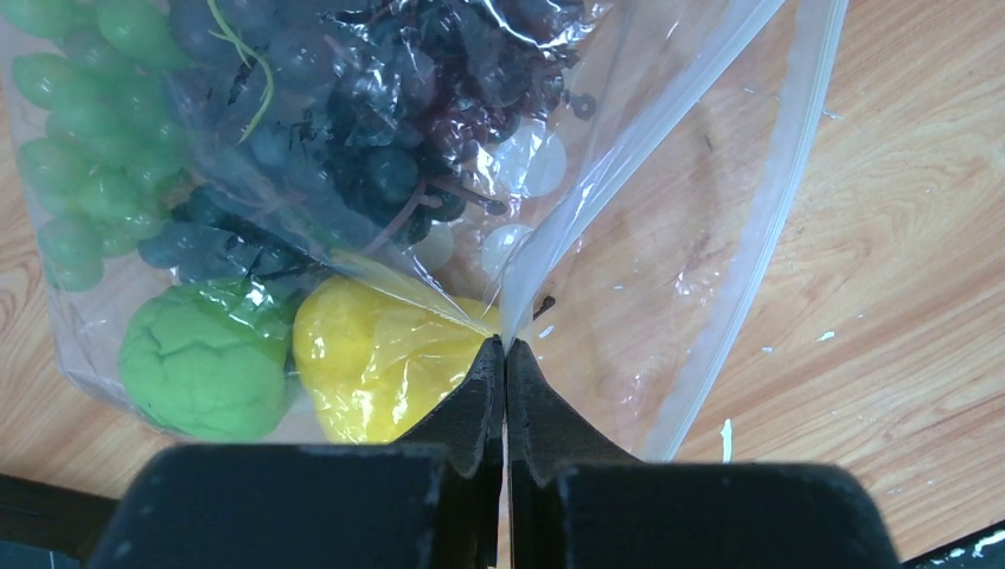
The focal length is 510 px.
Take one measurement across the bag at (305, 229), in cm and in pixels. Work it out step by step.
Physical size ~ 29.3 cm
Endpoints: (37, 229), (780, 229)
Apparent size = 780 - 37 = 743 px
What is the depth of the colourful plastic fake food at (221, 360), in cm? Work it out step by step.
Physical size ~ 5.9 cm
Endpoints: (119, 360), (285, 360)
Apparent size = 285 - 119 = 166 px
Distance from the camera = focal length * physical size / apparent size = 510 * 5.9 / 166 = 18.1 cm
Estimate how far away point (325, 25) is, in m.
0.16
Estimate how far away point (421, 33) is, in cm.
16.5
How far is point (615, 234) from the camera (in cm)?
22.0
